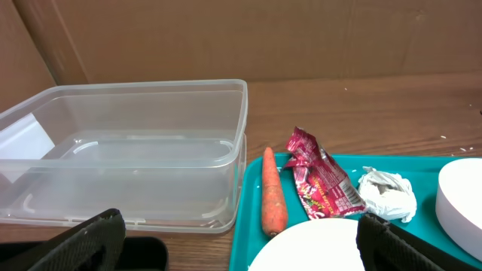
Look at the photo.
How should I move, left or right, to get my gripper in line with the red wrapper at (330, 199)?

The answer is right.

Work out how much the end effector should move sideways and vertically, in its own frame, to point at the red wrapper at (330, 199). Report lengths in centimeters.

It's 10.1 cm right and 11.4 cm down in the gripper's frame.

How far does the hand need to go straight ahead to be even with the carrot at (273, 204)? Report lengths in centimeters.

Estimated 13.2 cm.

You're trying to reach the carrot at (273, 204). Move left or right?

Pretty sure it's right.

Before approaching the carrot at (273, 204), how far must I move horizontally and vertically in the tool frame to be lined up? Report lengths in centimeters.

To center the carrot at (273, 204) on the tool axis, the gripper moves 3.5 cm right and 10.8 cm down.

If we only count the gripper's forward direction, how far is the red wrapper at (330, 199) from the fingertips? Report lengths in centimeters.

14.6 cm.

